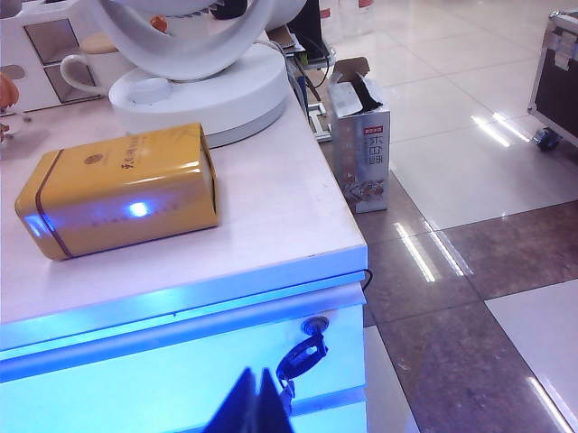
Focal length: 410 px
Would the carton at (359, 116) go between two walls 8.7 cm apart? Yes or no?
no
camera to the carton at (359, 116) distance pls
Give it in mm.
roughly 1250 mm
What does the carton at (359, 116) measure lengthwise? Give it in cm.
roughly 52.6 cm
